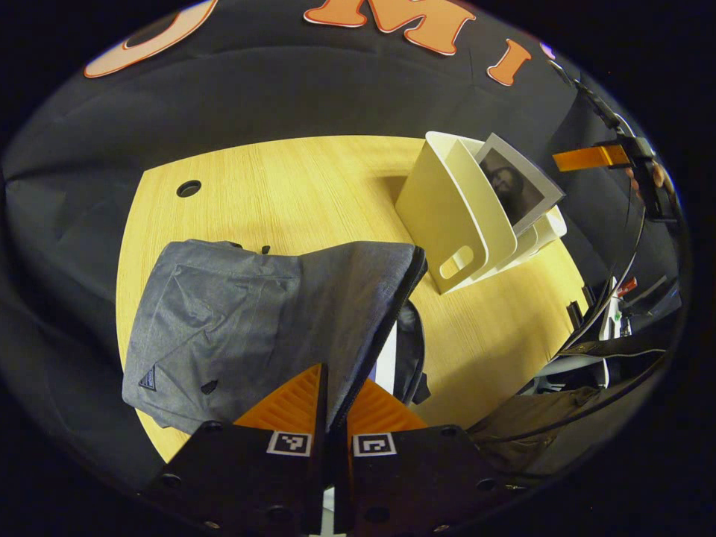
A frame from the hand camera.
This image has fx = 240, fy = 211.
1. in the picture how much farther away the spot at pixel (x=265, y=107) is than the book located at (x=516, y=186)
The spot at pixel (x=265, y=107) is farther by 0.086 m.
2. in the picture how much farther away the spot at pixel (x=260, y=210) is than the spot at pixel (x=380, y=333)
The spot at pixel (x=260, y=210) is farther by 0.289 m.
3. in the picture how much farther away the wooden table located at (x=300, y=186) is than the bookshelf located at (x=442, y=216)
The wooden table located at (x=300, y=186) is farther by 0.098 m.
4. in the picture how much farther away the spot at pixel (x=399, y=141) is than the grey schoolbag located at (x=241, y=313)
The spot at pixel (x=399, y=141) is farther by 0.360 m.
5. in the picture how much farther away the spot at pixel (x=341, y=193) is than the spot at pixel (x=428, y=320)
The spot at pixel (x=341, y=193) is farther by 0.094 m.
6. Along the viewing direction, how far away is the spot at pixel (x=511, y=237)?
Close to 0.323 m.
